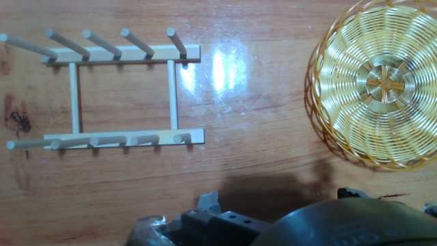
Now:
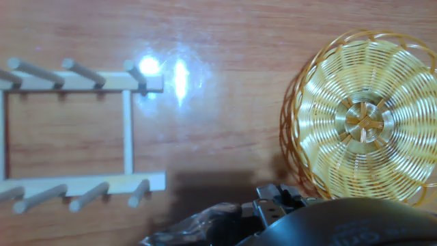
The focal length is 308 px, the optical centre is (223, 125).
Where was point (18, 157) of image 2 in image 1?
[88, 116]
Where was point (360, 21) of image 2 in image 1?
out of view
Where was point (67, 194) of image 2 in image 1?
[126, 144]
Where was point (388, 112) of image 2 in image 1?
[409, 74]
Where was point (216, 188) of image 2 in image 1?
[247, 144]
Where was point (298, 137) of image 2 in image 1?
[319, 96]
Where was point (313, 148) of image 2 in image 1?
[335, 108]
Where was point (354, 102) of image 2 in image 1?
[375, 65]
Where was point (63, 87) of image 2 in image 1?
[121, 59]
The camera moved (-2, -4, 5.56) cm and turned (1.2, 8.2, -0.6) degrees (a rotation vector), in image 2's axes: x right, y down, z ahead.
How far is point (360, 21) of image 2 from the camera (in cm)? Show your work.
Same point in image 1: out of view, so can't triangulate
Estimated depth: about 39.3 cm
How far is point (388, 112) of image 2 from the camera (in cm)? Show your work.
Same point in image 1: (409, 74)
Lens distortion: small
With the camera's turn undone = (409, 74) rotated by (-1.2, -8.2, 0.6) degrees = (353, 86)
Shift in x = 353 - 388 = -35 px
Pixels from centre = 353 - 223 = 130 px
Depth = (focal length * move right - pixels from centre * move ahead) / shift = (308 * (-2) - 130 * 5.56) / (-35) = (-616 - 722.8) / (-35) = -1338.8 / (-35) = 38.3 cm
